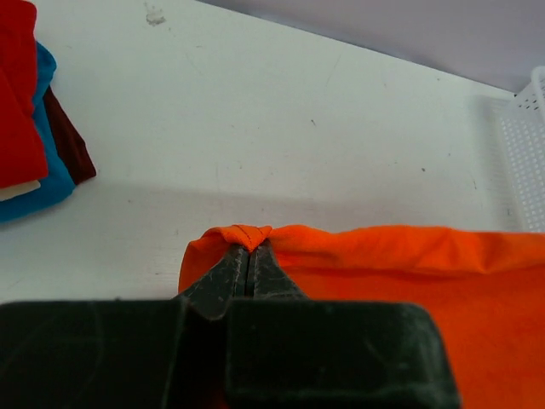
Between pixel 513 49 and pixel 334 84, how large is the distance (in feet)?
1.15

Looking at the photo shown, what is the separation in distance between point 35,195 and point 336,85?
442 millimetres

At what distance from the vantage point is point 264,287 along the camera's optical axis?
8.9cm

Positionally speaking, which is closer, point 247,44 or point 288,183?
point 288,183

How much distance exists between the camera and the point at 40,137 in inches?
12.48

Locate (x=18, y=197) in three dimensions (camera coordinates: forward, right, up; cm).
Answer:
(30.5, -22.8, 1.0)

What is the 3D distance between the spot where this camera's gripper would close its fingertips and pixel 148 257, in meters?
0.26

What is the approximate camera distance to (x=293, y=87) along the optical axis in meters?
0.51

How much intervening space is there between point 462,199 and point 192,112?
1.503 feet

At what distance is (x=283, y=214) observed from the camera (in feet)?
1.46

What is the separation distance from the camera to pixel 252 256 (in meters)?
0.12

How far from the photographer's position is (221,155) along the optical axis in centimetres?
44.0

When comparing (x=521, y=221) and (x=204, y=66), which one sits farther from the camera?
(x=521, y=221)

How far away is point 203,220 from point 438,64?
544 millimetres

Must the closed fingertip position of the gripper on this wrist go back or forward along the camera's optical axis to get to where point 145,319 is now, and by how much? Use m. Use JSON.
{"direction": "back", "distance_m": 0.116}

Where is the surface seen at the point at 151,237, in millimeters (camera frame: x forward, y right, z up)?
(384, -132, -34)

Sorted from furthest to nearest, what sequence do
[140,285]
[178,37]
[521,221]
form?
[521,221], [178,37], [140,285]

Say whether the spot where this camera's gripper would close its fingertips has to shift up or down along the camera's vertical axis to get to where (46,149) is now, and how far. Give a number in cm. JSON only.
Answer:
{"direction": "up", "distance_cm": 7.3}

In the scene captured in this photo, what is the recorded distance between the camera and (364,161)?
1.684 feet

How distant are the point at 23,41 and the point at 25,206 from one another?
0.491 ft

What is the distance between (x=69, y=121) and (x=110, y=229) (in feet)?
0.44

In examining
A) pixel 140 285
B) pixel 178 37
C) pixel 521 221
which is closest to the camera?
pixel 140 285

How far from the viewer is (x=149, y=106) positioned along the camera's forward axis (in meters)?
0.43

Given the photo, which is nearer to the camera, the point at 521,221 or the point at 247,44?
the point at 247,44

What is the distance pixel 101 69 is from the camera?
1.376 ft

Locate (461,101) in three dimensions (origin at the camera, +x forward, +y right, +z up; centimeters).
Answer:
(62.9, 37.3, 20.1)

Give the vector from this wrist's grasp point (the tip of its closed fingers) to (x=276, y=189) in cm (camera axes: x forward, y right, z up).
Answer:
(30.2, 1.9, 4.1)
